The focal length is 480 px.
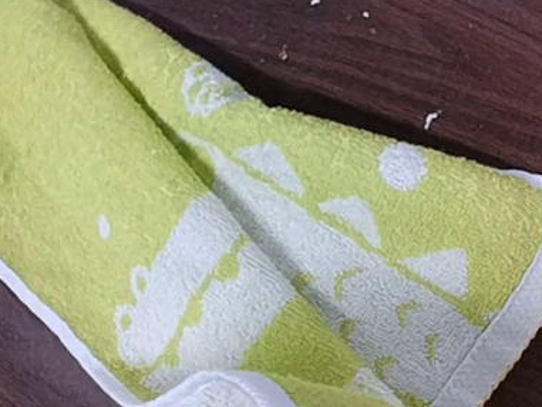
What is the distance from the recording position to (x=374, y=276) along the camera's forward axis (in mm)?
156

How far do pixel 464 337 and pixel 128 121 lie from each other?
0.469 feet

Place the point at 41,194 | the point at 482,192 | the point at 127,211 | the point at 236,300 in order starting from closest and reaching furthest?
the point at 482,192, the point at 236,300, the point at 127,211, the point at 41,194

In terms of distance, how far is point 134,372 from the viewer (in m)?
0.18

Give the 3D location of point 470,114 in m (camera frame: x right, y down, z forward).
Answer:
(0.068, -0.031, 0.155)

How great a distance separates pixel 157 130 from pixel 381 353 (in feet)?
0.37

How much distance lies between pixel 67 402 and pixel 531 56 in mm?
237

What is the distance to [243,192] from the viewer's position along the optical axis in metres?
0.17

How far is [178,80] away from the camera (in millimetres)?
167

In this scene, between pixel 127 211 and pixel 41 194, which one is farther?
pixel 41 194

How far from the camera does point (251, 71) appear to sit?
18.3cm

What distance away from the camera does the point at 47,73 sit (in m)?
0.19

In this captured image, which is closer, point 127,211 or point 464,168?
point 464,168

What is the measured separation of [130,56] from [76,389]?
0.464 ft

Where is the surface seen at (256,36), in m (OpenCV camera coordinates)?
(-0.007, -0.066, 0.185)

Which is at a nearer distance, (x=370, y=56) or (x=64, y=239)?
(x=370, y=56)

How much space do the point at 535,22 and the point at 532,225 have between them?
0.258 ft

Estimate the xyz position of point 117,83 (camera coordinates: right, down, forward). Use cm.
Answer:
(-6.3, -4.7, 18.5)

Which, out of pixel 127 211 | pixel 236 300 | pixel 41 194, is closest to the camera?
pixel 236 300

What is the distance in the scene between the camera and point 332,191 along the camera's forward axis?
15.2 centimetres

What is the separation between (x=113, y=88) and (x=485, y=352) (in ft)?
0.55

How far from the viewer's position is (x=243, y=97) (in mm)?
159

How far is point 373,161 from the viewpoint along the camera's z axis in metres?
0.14
